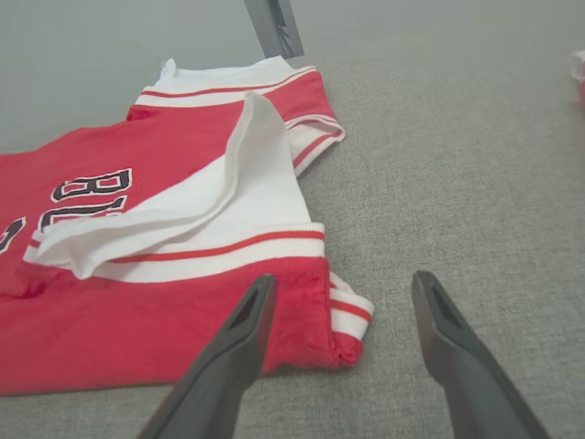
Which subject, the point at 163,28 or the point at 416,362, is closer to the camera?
the point at 416,362

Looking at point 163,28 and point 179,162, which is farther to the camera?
point 163,28

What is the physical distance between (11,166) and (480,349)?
1.285 feet

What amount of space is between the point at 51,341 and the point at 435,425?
6.44 inches

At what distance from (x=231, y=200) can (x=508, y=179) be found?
0.419 feet

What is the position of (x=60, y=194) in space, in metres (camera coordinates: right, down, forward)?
(-0.156, -0.016, 0.252)

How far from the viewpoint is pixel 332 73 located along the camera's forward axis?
27.9 centimetres

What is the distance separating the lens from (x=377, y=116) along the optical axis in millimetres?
214

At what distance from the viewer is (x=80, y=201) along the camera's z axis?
0.782ft

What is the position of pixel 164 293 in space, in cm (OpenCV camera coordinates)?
(-5.2, 3.1, 14.3)

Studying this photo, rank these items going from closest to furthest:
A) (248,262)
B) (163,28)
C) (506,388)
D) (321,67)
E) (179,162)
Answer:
(506,388) < (248,262) < (179,162) < (321,67) < (163,28)

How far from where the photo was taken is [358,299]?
12.2 centimetres

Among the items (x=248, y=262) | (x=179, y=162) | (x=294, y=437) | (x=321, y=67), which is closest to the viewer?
(x=294, y=437)

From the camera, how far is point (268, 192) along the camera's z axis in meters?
0.152

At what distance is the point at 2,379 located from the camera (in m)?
0.158

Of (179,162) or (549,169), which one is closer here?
(549,169)

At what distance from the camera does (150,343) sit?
0.138 m

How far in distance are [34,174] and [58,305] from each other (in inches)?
7.07

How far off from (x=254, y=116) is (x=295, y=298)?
3.18 inches

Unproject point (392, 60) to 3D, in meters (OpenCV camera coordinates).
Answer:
(0.078, -0.124, 0.266)

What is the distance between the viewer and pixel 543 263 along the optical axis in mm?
116

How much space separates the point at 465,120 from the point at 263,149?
0.118m

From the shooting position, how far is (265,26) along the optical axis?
0.613 metres
